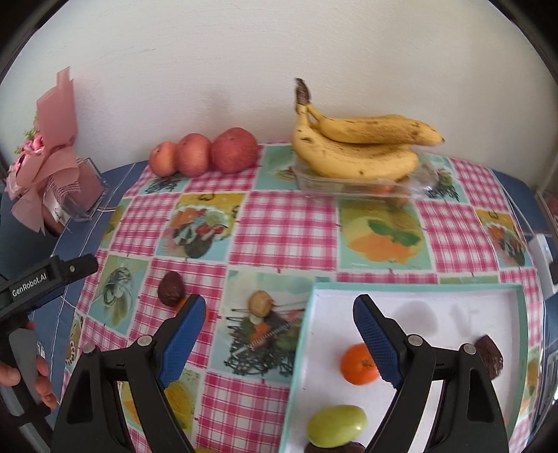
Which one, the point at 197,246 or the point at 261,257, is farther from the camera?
the point at 197,246

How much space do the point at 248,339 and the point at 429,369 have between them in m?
0.180

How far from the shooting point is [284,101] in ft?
1.009

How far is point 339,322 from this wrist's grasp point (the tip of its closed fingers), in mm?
96

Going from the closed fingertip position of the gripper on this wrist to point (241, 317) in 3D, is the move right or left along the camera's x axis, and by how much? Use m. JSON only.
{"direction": "left", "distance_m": 0.040}

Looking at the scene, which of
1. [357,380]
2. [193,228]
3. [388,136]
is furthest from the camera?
[193,228]

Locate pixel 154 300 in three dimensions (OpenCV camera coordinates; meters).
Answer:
(-0.159, 0.078, 0.235)

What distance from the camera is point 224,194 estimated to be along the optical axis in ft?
1.032

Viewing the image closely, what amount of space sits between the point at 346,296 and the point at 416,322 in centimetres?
8.3

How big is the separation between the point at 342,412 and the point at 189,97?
1.622ft

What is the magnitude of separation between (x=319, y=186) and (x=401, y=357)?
0.203 m

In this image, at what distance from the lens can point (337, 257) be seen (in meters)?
0.226

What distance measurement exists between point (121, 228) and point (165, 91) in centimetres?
27.5

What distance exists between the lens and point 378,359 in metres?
0.074

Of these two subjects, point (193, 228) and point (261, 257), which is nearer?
point (261, 257)

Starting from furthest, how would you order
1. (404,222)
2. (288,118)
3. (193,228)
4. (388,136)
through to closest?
(288,118) → (193,228) → (404,222) → (388,136)

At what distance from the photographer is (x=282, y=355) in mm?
187

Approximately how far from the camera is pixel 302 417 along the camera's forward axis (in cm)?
14.5

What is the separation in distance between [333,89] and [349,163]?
166mm

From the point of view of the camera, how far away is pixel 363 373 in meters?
0.138

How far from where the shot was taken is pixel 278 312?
21.1 centimetres

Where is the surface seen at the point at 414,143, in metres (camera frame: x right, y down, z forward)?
(0.178, -0.126, 0.217)

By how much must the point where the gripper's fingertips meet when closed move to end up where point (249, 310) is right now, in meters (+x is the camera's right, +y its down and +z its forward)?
(-0.032, 0.039, 0.087)

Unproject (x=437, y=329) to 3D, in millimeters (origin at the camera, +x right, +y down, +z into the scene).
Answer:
(167, 94, 164)

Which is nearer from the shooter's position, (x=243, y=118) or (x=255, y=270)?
(x=255, y=270)

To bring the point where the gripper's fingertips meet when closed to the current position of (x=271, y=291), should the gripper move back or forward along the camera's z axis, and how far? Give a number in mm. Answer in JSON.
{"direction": "forward", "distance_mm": 93}

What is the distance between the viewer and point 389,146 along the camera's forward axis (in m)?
0.236
